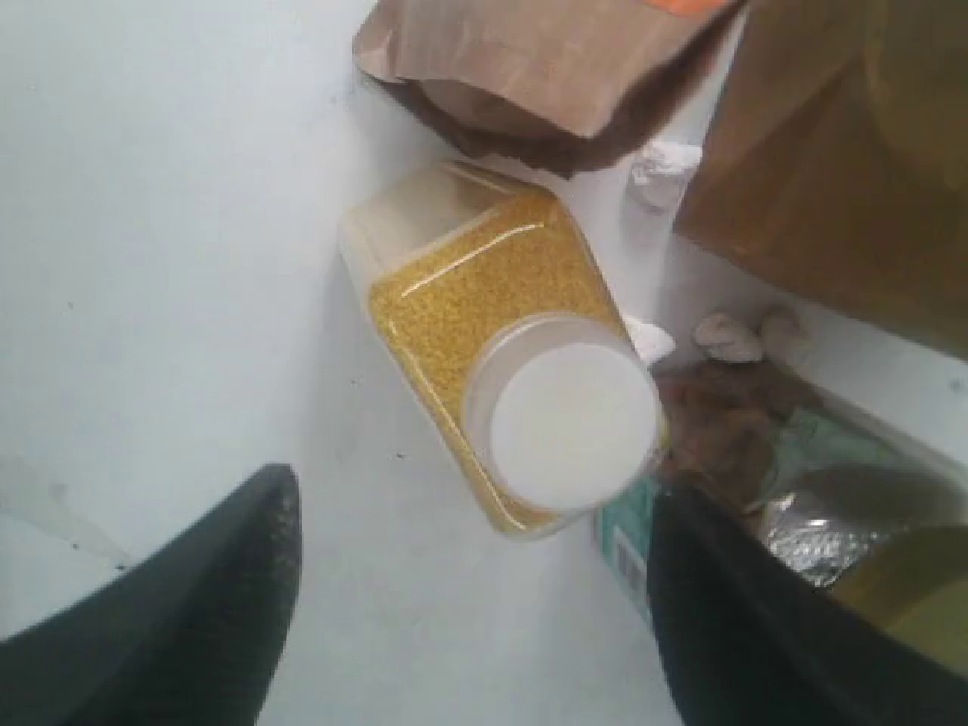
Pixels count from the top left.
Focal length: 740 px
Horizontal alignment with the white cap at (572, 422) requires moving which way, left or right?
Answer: Right
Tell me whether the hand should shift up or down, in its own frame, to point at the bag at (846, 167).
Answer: Up
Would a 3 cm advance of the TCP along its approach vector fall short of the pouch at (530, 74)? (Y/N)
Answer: Y
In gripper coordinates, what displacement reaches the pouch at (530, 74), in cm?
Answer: Right by 1.1 cm, up by 6.7 cm and forward by 5.9 cm
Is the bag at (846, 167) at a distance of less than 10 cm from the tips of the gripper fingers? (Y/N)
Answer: N
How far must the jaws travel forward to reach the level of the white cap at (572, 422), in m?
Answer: 0.032 m
